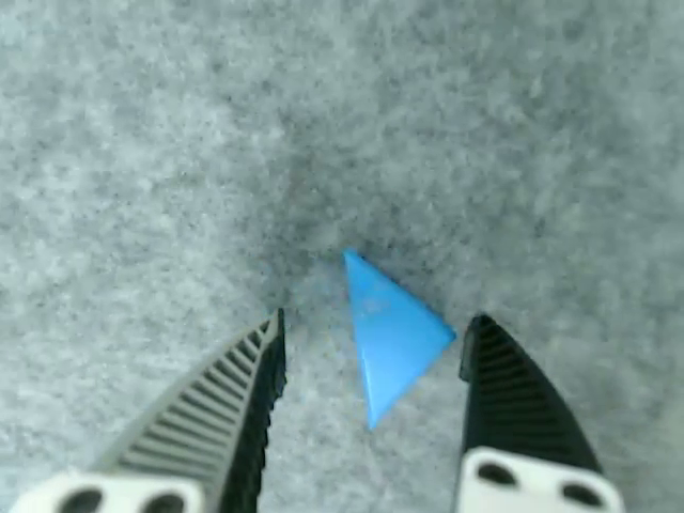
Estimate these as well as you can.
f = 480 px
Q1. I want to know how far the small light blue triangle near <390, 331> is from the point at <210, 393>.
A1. 5.0cm

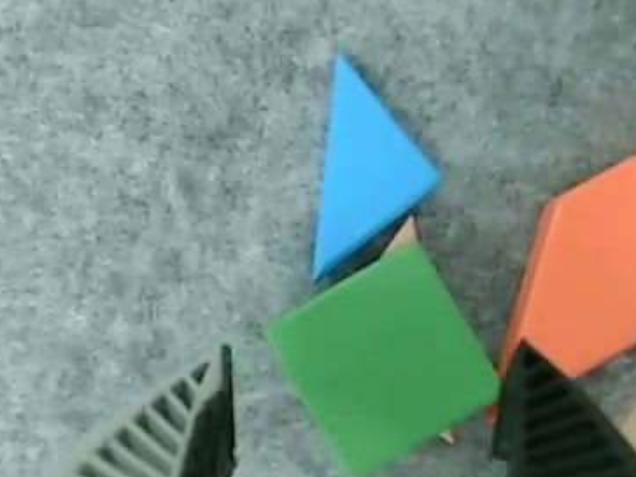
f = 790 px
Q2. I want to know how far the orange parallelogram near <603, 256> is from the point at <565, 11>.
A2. 5.0cm

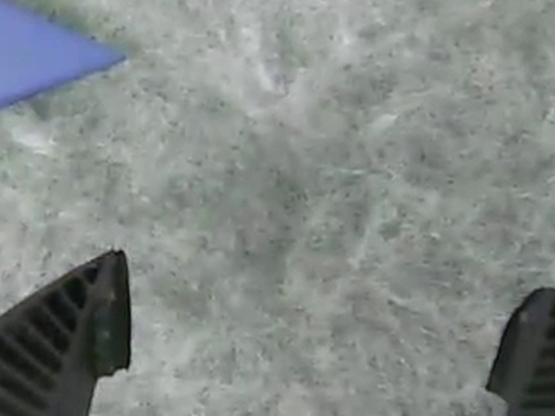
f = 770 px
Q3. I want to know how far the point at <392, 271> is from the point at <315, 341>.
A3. 2.3cm

